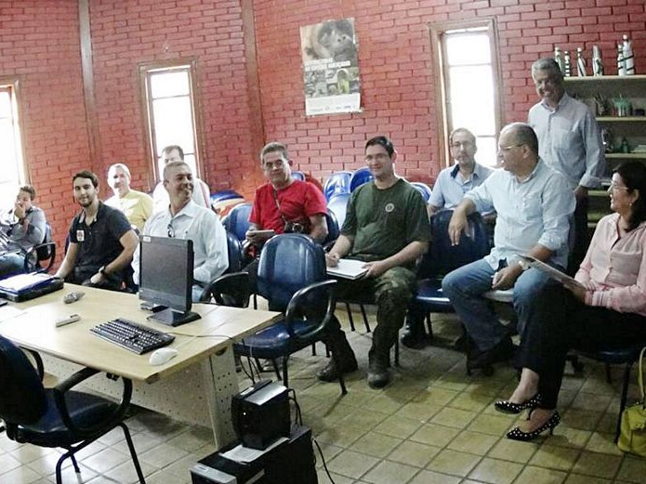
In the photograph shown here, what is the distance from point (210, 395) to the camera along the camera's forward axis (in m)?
3.21

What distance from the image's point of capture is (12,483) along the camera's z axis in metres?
3.72

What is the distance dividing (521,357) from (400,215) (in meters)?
1.32

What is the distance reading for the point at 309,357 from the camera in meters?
5.14

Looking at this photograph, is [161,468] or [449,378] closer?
[161,468]

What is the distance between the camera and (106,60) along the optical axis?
8.48m

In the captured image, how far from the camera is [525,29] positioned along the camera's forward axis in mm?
6484

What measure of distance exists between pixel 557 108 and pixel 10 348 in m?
3.97

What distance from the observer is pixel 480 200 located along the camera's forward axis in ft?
15.5

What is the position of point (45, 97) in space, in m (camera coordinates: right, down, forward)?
(-3.05, -1.59, 8.19)

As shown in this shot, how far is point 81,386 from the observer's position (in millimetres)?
4505

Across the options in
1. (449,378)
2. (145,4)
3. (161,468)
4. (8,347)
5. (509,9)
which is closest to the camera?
(8,347)

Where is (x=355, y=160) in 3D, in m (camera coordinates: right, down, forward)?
(0.34, -0.86, 7.81)

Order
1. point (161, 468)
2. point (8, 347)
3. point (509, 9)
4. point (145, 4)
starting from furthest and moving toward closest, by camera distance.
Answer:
point (145, 4)
point (509, 9)
point (161, 468)
point (8, 347)

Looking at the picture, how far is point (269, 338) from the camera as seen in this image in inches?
160

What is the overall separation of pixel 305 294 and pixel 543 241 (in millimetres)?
1360

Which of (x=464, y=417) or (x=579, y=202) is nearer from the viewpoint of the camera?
(x=464, y=417)

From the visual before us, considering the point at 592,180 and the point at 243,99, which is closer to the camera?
the point at 592,180

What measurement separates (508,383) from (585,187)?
1.61 m

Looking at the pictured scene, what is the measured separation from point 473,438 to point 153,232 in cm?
232

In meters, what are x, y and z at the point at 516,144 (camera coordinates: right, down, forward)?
(1.09, -0.55, 4.22)

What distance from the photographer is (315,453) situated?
371 cm

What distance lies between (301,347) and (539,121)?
2579 mm
